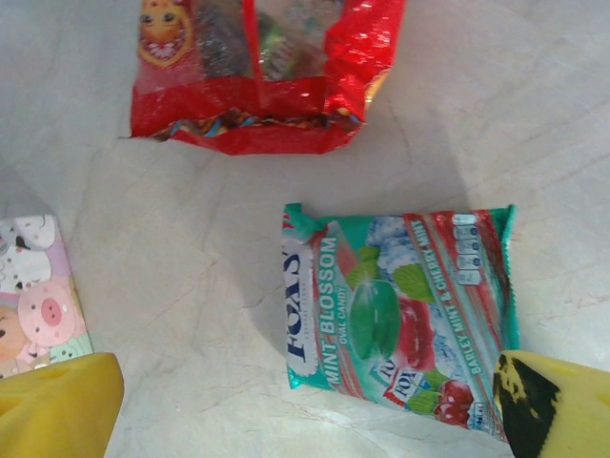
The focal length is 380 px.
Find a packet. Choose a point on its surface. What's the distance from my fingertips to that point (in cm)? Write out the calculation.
Where the fingertips would meet: pixel (306, 371), depth ≈ 9.3 cm
Packet: pixel (401, 310), depth ≈ 21.3 cm
Forward = object depth − fingertip depth = 21.3 − 9.3 = 12.0 cm
Right of the fingertips ≈ 5.6 cm
Down from the fingertips ≈ 1.1 cm
Straight-line distance = √(forward² + right² + down²) = √(12.0² + 5.6² + 1.1²) = 13.3 cm
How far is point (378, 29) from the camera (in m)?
0.186
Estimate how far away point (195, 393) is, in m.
0.351
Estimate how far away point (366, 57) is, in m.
0.195
